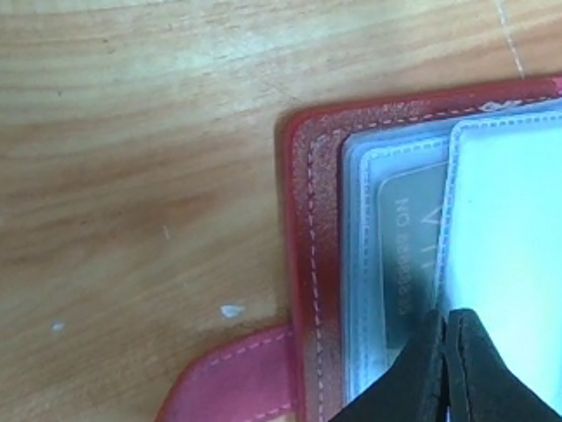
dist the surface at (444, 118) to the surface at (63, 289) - 0.071 meters.
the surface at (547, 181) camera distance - 0.149 meters.
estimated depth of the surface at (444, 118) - 0.137 meters.
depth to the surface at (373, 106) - 0.134 meters.
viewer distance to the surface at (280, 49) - 0.125 meters.
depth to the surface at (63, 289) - 0.127 meters.
